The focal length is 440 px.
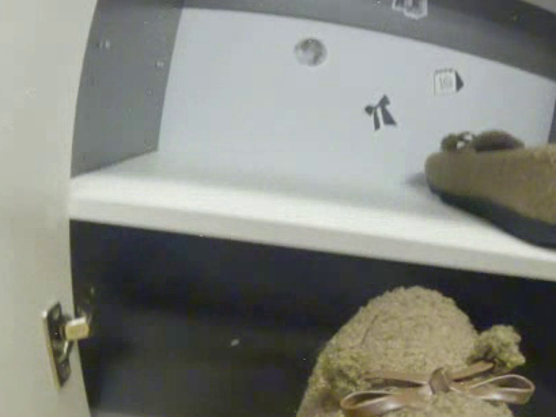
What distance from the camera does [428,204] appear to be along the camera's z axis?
399 mm

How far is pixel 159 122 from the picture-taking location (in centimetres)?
50.2

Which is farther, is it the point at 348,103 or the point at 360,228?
the point at 348,103

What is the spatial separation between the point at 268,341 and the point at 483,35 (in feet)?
1.622

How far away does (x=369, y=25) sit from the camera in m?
0.477

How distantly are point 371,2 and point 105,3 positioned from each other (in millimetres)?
332

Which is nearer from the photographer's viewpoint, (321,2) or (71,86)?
(71,86)

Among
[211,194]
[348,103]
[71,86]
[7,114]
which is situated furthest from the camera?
[348,103]

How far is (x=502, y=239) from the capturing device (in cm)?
29.0

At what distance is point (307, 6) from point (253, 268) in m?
0.365

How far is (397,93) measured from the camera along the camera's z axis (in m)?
0.495

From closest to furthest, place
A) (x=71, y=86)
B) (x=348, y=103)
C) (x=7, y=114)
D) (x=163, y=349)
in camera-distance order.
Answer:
1. (x=7, y=114)
2. (x=71, y=86)
3. (x=163, y=349)
4. (x=348, y=103)

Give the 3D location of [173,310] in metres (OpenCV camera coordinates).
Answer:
(-0.121, 0.130, 0.475)

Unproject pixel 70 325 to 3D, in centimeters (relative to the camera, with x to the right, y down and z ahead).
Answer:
(-14.0, 8.5, 25.7)

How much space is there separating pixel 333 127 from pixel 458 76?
0.576 ft

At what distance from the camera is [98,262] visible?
338mm

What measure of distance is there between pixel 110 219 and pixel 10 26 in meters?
0.146

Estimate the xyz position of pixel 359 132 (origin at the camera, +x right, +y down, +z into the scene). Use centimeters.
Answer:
(9.6, -10.5, 50.8)

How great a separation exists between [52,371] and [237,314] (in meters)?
0.266

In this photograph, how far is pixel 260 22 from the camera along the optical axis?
480mm

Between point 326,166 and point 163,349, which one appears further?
point 326,166

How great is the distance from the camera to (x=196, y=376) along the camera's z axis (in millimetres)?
368

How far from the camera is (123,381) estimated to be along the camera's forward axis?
13.68 inches
